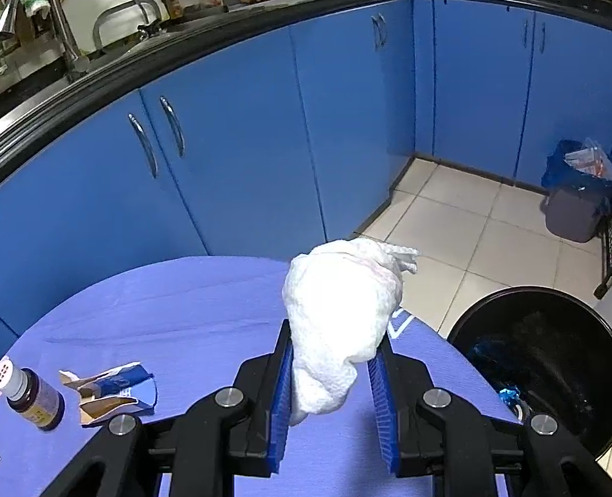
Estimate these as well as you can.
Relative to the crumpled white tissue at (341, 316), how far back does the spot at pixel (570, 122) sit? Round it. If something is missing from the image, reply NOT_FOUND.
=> 84 cm
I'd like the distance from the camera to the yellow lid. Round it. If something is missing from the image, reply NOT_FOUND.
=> NOT_FOUND
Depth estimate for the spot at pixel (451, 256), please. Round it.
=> 108 cm
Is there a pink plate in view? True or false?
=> false
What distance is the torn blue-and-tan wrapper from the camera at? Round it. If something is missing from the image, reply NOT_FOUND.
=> 26 cm
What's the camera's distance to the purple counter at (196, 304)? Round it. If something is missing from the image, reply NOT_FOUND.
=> 32 cm
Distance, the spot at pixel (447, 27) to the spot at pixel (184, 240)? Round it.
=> 113 cm
